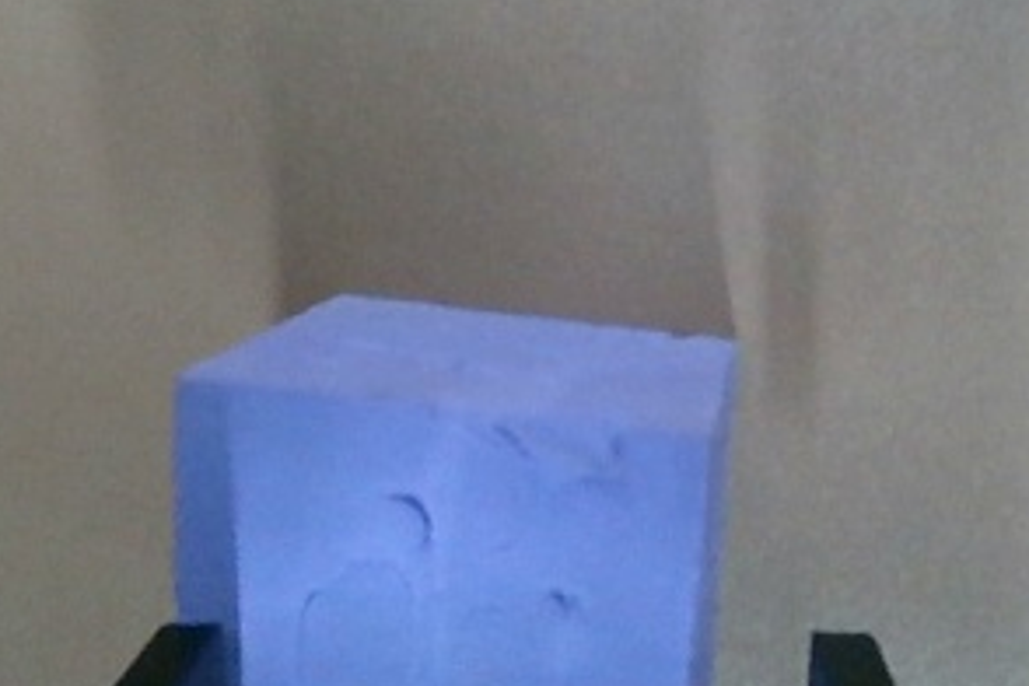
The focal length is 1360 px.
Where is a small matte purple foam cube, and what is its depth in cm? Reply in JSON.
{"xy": [456, 516], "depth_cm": 15.1}
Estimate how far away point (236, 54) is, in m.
0.209
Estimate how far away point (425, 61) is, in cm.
20.5
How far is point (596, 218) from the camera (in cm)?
20.5
